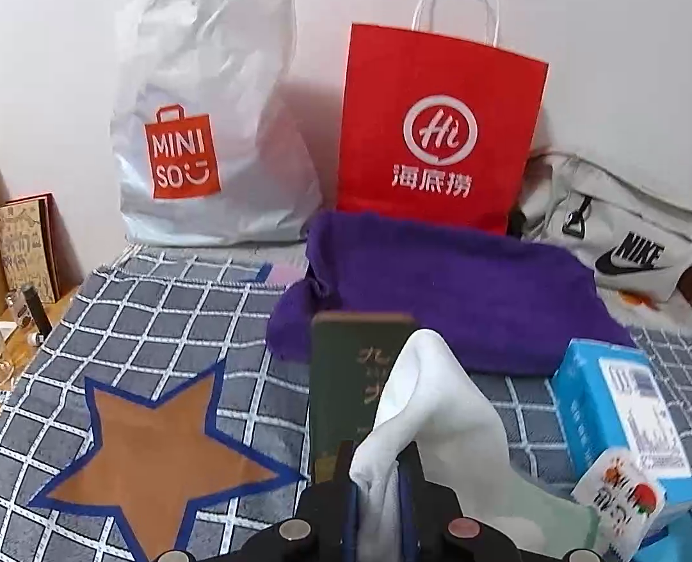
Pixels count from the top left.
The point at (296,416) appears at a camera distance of 275 millimetres.
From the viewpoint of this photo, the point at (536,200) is 491 millimetres away.
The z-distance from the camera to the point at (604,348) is 282 millimetres.
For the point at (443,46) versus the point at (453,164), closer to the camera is the point at (443,46).
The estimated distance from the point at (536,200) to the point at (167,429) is 508 millimetres.
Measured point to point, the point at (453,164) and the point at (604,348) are 273 millimetres apart.
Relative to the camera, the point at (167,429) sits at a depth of 252 millimetres.
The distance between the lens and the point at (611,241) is 450 millimetres.
